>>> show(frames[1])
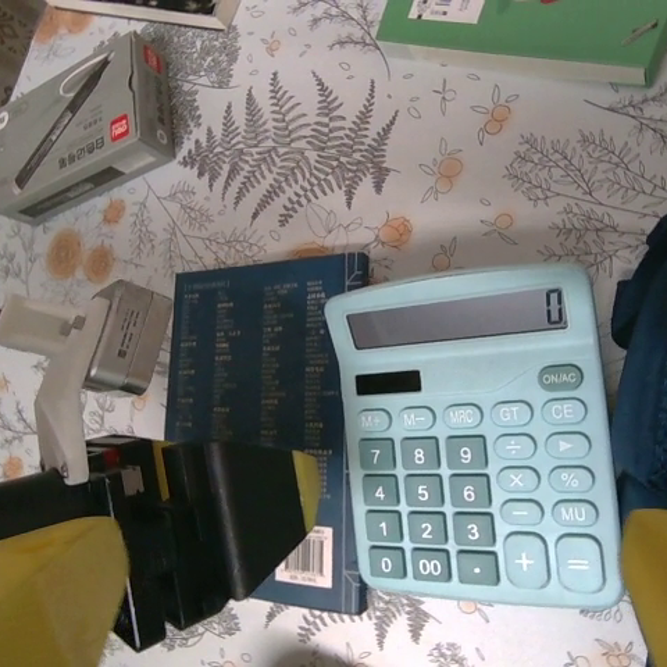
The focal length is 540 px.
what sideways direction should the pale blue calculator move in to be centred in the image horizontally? left
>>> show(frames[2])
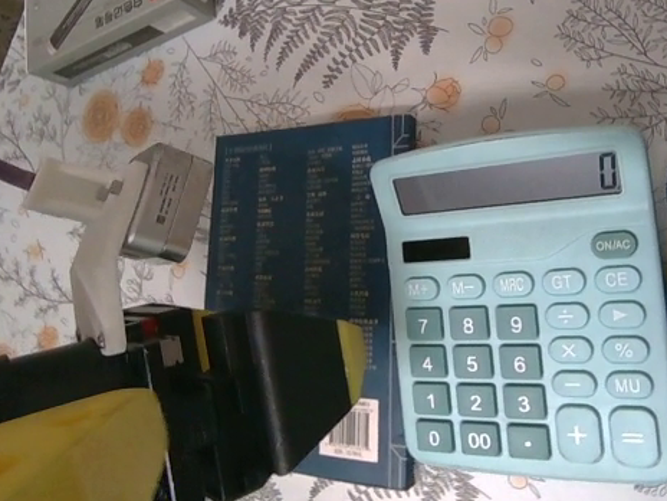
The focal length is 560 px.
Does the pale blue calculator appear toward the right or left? right
